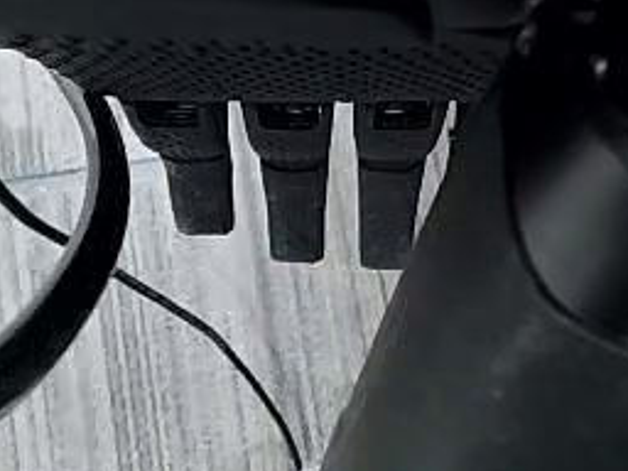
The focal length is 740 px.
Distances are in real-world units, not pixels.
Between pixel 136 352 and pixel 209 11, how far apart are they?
52.3 cm

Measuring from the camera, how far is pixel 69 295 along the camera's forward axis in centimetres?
8.8

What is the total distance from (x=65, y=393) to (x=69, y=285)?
50.2 centimetres

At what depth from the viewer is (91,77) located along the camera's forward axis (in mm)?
81

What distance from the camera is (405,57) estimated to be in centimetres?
6.9

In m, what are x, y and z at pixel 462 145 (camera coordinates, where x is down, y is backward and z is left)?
(-0.007, -0.061, -0.012)

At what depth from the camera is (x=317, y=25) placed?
0.062 metres

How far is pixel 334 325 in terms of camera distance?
1.839 ft

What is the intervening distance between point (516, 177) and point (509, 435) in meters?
0.021

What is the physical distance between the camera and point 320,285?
1.859ft

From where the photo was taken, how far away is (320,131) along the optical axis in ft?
0.400

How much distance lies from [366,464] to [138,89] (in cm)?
4.7

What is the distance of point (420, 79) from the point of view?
0.074 metres

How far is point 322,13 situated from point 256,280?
0.513 meters

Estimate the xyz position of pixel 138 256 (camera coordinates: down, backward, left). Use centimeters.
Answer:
(1.6, -57.1, 13.1)

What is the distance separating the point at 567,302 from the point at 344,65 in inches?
1.28

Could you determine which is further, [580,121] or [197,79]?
[197,79]

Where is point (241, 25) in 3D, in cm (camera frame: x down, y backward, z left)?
(-1.8, -6.4, 0.6)

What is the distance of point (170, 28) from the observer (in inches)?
2.56
